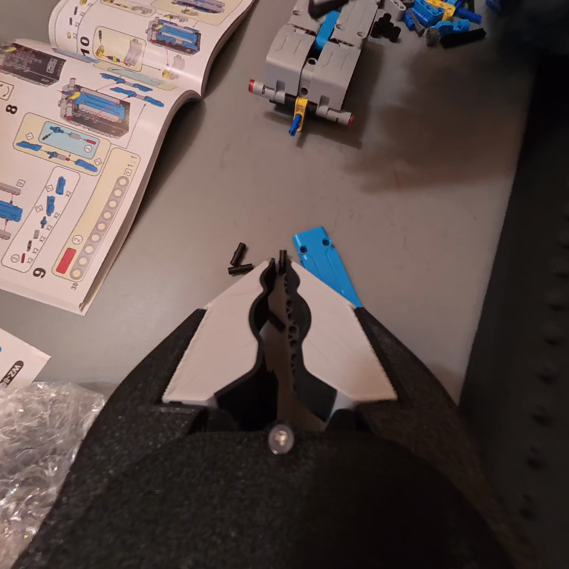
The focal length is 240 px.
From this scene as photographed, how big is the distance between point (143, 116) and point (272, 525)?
215 millimetres

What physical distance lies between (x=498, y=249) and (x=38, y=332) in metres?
0.301

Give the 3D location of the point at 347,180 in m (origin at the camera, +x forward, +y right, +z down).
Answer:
(0.180, 0.048, -0.079)

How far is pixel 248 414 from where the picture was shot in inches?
5.31

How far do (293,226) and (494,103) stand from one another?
21.7cm

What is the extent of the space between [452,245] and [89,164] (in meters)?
0.254

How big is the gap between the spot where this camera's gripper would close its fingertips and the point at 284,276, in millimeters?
10

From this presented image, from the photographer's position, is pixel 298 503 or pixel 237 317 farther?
pixel 237 317

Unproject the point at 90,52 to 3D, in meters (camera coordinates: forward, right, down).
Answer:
(0.188, -0.152, -0.182)

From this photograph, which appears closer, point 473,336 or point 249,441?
point 249,441

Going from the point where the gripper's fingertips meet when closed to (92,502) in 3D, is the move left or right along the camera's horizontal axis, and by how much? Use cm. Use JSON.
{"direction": "left", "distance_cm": 3.7}

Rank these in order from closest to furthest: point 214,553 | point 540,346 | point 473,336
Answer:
point 214,553 < point 540,346 < point 473,336

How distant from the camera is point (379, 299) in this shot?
0.518ft

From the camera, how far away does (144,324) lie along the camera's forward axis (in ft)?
0.475

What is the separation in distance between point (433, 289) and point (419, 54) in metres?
0.223

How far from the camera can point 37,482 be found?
9.1 centimetres

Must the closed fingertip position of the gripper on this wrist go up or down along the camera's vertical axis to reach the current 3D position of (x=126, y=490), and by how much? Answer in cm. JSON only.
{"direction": "down", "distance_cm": 5.2}

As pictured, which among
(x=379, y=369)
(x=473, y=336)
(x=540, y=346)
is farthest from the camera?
(x=473, y=336)

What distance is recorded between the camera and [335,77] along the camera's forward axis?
6.01 inches

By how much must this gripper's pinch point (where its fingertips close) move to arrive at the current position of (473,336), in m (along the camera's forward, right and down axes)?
(0.002, 0.122, 0.048)

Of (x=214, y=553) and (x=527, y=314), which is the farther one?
(x=527, y=314)

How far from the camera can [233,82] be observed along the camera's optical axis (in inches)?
7.76

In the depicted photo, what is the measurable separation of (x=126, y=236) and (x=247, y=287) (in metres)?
0.107

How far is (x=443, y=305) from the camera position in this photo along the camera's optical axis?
0.160m

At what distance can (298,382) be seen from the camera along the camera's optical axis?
7.7cm

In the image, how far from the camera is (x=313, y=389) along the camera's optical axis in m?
0.071

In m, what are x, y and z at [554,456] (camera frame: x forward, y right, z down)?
(0.118, 0.134, 0.085)
